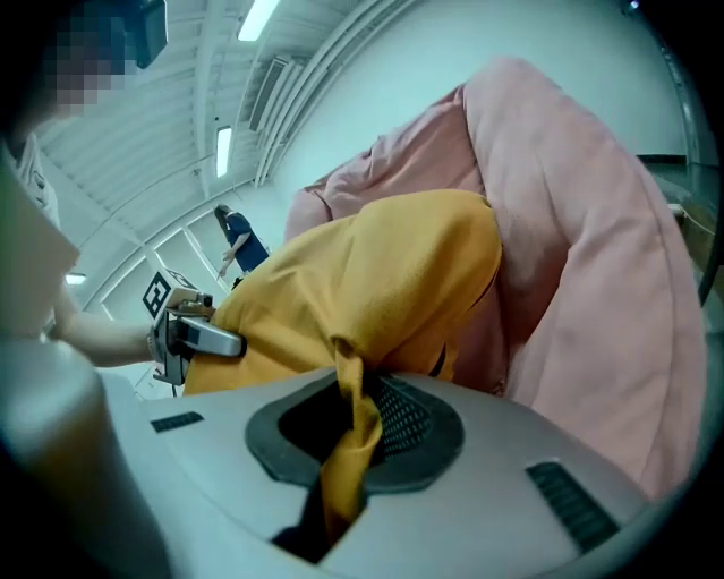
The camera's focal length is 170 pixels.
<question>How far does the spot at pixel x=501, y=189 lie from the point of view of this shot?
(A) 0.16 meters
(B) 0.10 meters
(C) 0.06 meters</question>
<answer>A</answer>
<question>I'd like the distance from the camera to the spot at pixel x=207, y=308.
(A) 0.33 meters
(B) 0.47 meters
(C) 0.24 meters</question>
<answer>C</answer>
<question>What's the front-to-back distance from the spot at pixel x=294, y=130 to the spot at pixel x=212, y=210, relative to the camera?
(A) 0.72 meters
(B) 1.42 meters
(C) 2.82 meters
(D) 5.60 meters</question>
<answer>A</answer>
